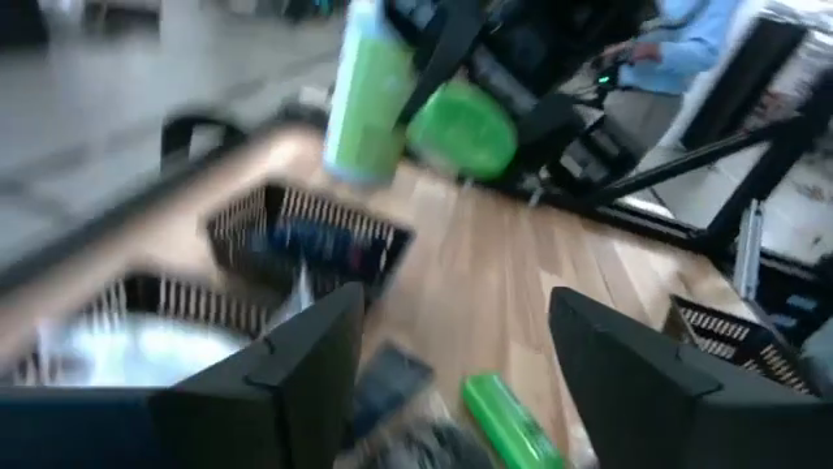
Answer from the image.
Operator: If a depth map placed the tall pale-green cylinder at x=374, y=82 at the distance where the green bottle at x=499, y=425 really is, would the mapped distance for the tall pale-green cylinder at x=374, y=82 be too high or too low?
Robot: too low
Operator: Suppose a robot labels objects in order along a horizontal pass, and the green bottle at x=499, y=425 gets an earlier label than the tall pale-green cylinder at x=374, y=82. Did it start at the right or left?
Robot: right
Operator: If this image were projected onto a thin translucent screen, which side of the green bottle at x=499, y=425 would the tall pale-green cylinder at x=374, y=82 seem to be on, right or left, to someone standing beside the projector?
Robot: left
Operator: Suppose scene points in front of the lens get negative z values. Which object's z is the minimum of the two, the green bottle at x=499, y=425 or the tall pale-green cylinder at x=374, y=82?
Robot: the tall pale-green cylinder
